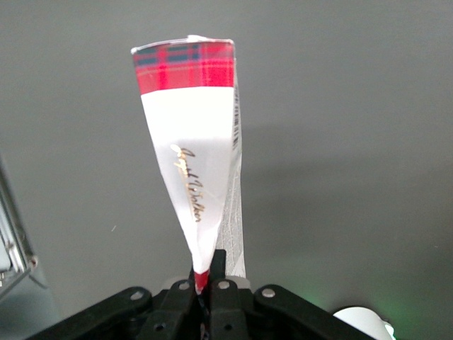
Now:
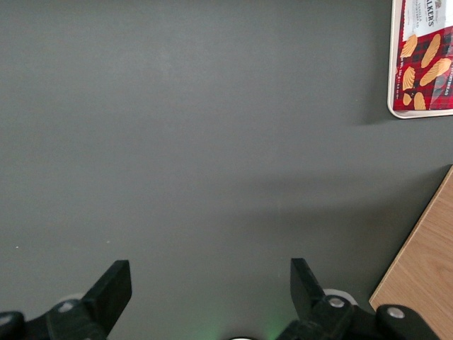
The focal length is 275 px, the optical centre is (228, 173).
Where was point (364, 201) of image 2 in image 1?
out of view
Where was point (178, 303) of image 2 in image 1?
[288, 274]
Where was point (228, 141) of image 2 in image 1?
[355, 92]
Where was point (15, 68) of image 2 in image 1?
[119, 19]
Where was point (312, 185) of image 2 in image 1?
[441, 137]
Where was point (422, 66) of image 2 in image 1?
out of view
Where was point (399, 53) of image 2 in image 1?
out of view
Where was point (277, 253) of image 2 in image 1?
[397, 213]
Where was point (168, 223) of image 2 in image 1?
[283, 188]
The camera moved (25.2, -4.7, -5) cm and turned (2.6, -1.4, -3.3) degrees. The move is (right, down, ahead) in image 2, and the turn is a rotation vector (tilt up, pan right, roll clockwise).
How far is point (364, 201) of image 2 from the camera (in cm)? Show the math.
Match in image 1: out of view, so can't triangulate
Depth ≈ 57.5 cm
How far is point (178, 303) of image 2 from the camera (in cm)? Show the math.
Match in image 1: (288, 274)
Lens distortion: small
With the camera's turn undone = (288, 274) rotated by (-2.6, 1.4, 3.3) degrees = (290, 293)
Shift in x = 290 − 178 = 112 px
Pixels from centre = 290 − 228 = 62 px
Depth = (focal length × move right − pixels from centre × move ahead) ÷ shift = (275 × 25.2 − 62 × (-5)) ÷ 112 = (6930 − (-310)) ÷ 112 = 7240 ÷ 112 = 64.6 cm
